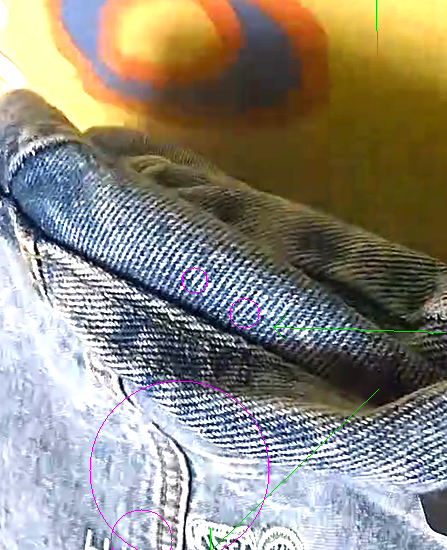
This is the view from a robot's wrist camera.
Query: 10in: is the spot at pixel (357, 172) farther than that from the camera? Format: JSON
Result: {"answer": false}
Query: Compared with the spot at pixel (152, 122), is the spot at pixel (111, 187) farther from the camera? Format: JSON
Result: {"answer": false}
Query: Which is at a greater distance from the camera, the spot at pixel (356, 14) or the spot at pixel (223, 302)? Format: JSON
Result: {"answer": "spot at pixel (356, 14)"}
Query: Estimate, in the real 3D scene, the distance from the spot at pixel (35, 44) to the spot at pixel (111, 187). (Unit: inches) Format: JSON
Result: {"answer_in": 6.3}
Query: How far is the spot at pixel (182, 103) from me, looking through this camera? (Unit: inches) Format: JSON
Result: {"answer_in": 7.7}
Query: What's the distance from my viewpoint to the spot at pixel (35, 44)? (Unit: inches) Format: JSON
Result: {"answer_in": 8.3}
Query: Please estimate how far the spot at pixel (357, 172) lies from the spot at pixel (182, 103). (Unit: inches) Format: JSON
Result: {"answer_in": 2.8}
